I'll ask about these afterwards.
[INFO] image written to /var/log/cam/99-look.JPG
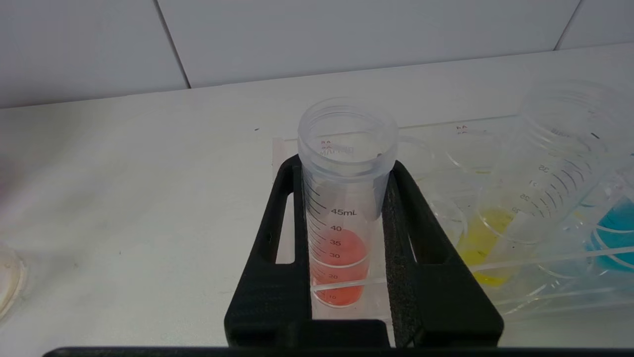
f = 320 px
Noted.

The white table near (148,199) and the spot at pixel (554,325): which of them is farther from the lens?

white table near (148,199)

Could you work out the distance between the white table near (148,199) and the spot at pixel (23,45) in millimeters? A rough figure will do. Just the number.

199

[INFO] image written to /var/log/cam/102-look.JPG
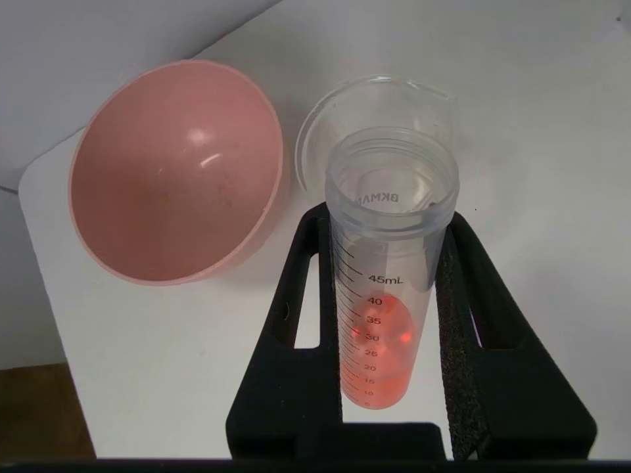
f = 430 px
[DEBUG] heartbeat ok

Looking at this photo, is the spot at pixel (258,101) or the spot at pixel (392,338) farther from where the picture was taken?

spot at pixel (258,101)

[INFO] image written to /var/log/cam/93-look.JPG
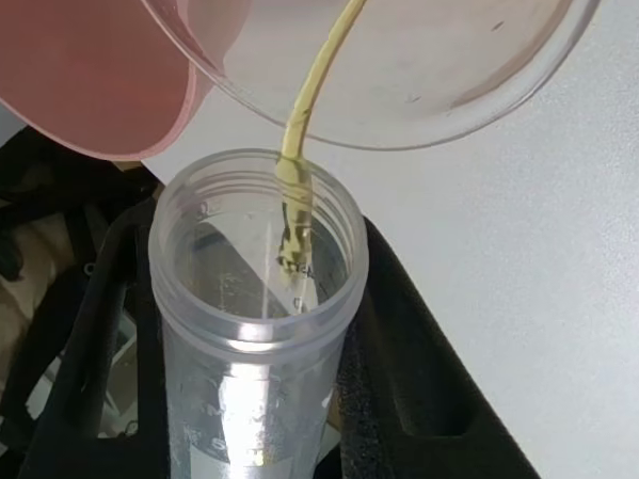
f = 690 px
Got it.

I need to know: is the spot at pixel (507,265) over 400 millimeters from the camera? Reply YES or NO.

NO

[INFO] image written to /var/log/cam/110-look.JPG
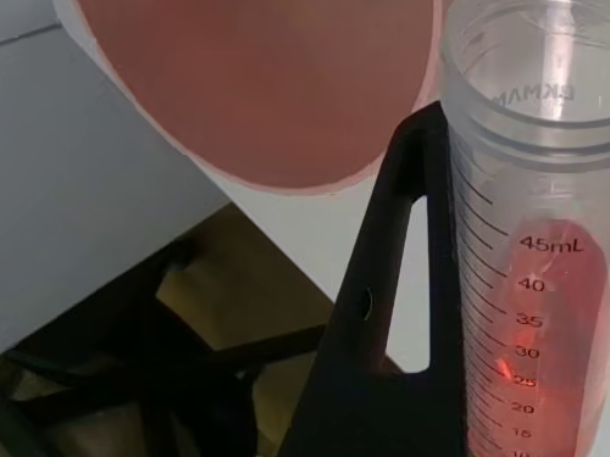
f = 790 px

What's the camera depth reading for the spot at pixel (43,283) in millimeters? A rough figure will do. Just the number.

722

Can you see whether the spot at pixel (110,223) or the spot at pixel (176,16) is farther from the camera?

spot at pixel (110,223)

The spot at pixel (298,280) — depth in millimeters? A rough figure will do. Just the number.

1741

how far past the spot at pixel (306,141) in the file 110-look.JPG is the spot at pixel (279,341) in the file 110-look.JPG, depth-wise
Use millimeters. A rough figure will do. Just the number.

912

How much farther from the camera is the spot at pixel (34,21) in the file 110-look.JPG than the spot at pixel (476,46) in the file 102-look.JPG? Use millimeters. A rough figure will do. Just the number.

122

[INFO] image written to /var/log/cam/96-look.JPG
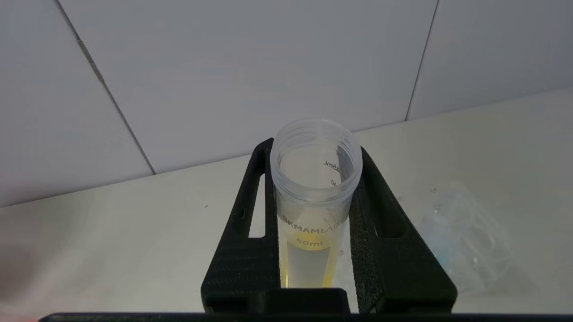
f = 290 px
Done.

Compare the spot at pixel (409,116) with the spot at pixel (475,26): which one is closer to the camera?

spot at pixel (475,26)

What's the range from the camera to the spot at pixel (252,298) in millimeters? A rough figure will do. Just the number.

64

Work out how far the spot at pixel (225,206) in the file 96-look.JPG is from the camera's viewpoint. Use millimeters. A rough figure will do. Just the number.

380

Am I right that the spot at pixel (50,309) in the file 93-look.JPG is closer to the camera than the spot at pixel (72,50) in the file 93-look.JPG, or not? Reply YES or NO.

NO

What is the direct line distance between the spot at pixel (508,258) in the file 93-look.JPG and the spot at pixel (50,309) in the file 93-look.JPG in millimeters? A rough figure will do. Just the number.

946

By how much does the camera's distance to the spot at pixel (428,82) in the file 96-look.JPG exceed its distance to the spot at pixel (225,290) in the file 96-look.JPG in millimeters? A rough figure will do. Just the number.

365

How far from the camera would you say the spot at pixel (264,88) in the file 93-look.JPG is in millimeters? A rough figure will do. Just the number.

296

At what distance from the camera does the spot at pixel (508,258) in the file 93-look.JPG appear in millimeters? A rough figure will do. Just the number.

283

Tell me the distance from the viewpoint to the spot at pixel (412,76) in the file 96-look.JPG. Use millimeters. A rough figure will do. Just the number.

416

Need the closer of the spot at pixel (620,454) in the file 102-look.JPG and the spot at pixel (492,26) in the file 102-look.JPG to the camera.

spot at pixel (620,454) in the file 102-look.JPG

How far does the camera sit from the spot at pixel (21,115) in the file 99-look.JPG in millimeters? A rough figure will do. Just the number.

327

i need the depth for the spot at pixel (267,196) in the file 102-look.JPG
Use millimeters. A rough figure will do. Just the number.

325

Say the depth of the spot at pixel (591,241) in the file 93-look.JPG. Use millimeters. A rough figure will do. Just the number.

255

